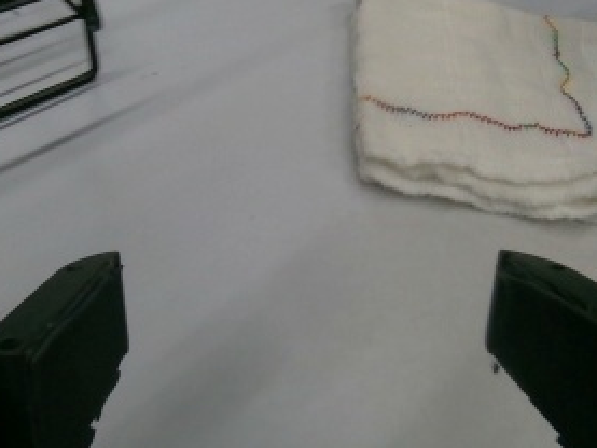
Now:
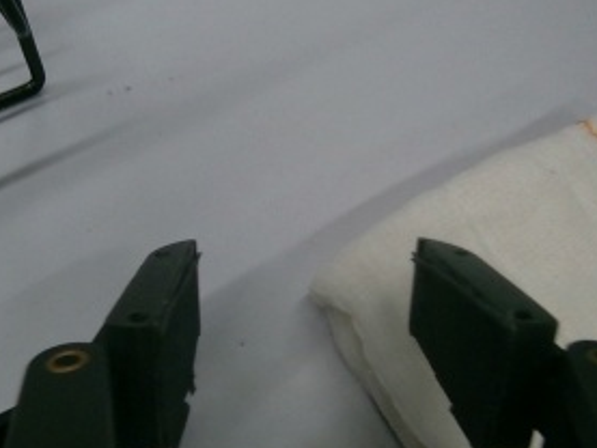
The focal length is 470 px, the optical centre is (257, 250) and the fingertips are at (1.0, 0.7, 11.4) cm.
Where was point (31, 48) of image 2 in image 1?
[93, 47]
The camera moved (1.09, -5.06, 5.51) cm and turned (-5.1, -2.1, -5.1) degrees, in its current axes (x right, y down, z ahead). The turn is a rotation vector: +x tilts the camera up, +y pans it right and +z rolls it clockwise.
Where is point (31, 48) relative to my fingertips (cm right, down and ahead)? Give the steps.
Match in image 1: (93, 47)
Lens distortion: small
With the camera's turn undone = (93, 47) rotated by (5.1, 2.1, 5.1) degrees = (126, -16)
Disparity in x = 126 - 31 = 95 px
Pixels from centre = 126 - 257 = -131 px
Depth = (focal length * move right - pixels from centre * move ahead) / disparity = (470 * 1.09 - (-131) * 5.51) / 95 = (512.3 - (-721.81)) / 95 = 1234.11 / 95 = 13.0 cm
Right of the camera = (x - centre x) * depth / focal length = (31 - 257) * 13.0 / 470 = -6.3 cm
Down from the camera = (y - centre y) * depth / focal length = (48 - 250) * 13.0 / 470 = -5.6 cm
Offset = (right, down, depth) - fingertips = (-6.3, -5.6, 13.0) - (1.0, 0.7, 11.4) = (-7.3, -6.3, 1.6) cm
Is that point where the fingertips would close? no
